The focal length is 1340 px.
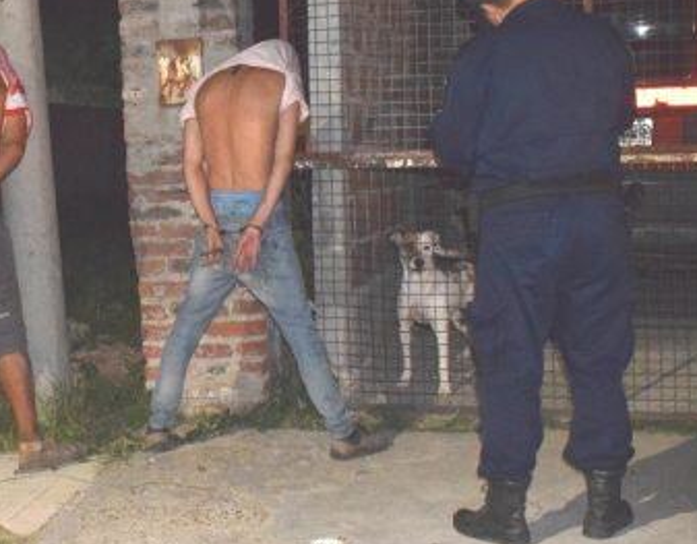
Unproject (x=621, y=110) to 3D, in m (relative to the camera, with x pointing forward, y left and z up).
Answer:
(4.34, -0.87, 0.52)

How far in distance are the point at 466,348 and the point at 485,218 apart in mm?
2857

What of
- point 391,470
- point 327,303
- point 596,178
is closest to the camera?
point 596,178

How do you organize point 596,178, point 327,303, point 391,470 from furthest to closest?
point 327,303 > point 391,470 > point 596,178

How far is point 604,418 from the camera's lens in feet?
14.3

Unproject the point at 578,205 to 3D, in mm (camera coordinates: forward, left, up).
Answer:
(4260, -718, 209)

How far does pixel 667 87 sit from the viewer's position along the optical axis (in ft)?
21.1

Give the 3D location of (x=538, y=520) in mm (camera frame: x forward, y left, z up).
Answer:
(4636, -645, -845)

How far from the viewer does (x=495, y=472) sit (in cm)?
433

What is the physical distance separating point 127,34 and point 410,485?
2393 millimetres

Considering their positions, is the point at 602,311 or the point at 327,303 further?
the point at 327,303

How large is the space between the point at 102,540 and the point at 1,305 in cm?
119

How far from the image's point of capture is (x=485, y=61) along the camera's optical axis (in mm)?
4327

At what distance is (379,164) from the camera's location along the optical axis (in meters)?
5.73

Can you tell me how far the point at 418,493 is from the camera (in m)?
4.91

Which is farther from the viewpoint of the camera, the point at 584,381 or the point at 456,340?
the point at 456,340

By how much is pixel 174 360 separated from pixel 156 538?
1.15 meters

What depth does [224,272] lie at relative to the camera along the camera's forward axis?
5.39 meters

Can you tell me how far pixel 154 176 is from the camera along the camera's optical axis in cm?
590

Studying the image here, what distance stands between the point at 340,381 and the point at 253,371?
1.70 feet

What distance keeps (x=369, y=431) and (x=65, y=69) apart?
17.3m

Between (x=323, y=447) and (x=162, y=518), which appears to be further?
(x=323, y=447)

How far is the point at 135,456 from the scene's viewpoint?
541 cm
